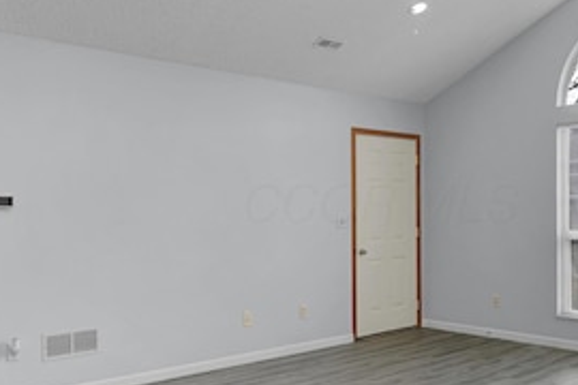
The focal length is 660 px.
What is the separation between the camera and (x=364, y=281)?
684 cm

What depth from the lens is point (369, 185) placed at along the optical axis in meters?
6.89

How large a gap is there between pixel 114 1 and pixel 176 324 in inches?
99.0

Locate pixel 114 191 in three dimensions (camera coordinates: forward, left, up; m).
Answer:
(5.24, 1.29, 0.01)

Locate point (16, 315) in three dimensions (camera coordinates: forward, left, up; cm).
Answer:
(479, 182, -84)

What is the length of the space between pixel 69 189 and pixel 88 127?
49cm

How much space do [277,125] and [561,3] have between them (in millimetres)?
2957

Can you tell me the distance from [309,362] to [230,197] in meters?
1.62

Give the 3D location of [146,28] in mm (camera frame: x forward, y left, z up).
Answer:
(5043, 1008, 1200)

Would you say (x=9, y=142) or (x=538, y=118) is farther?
(x=538, y=118)

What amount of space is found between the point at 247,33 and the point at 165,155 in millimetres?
1178

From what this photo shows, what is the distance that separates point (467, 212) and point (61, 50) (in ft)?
13.7

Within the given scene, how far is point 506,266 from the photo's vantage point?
21.3 feet

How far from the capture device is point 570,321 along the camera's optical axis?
5942 mm

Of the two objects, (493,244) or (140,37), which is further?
(493,244)

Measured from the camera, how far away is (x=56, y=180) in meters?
4.99

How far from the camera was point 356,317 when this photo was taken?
265 inches

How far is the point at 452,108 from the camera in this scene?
23.2 feet

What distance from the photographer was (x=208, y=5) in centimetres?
489

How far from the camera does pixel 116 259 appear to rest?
523 cm

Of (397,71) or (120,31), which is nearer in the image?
(120,31)
